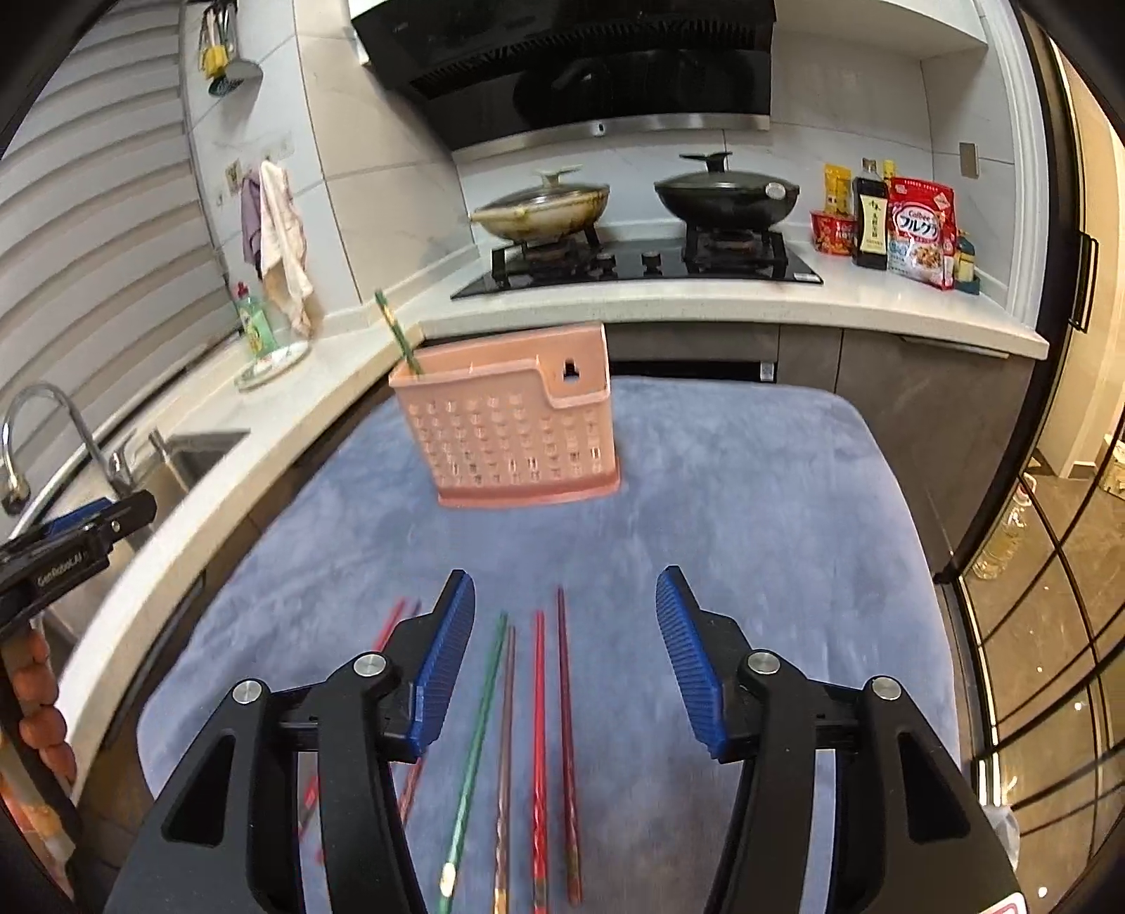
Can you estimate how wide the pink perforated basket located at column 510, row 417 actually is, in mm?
About 179 mm.

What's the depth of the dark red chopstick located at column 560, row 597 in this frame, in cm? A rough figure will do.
About 33 cm.

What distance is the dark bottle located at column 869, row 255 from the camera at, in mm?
About 729 mm.

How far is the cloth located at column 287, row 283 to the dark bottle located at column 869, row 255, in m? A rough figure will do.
About 1.32 m.

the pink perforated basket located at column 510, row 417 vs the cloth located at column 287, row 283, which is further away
The cloth.

